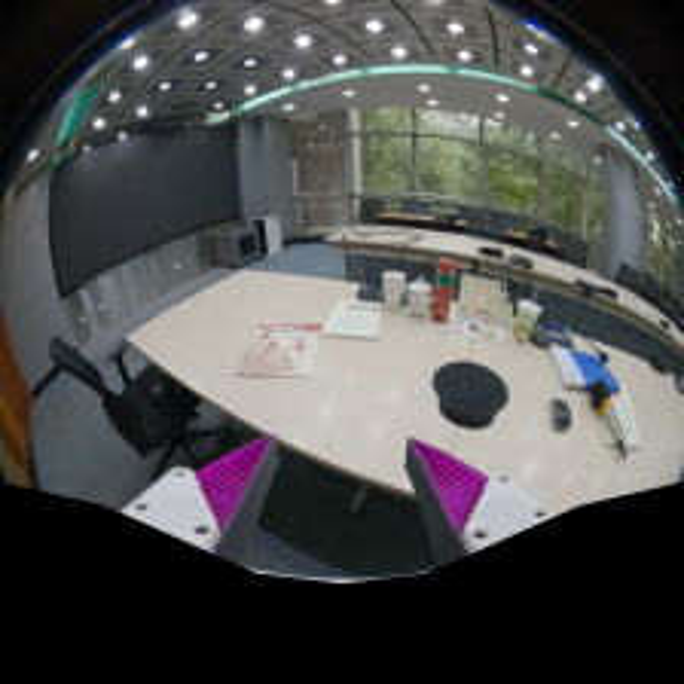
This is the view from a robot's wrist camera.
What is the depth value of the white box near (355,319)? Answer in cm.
92.1 cm
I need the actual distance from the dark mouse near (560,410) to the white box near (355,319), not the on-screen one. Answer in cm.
71.2 cm
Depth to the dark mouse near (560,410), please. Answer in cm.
47.5 cm
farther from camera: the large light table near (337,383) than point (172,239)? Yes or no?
no
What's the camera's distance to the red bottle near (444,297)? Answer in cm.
85.8 cm
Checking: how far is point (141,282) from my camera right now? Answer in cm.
304.5 cm
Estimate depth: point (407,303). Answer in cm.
101.8 cm
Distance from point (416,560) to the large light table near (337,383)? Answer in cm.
86.4 cm
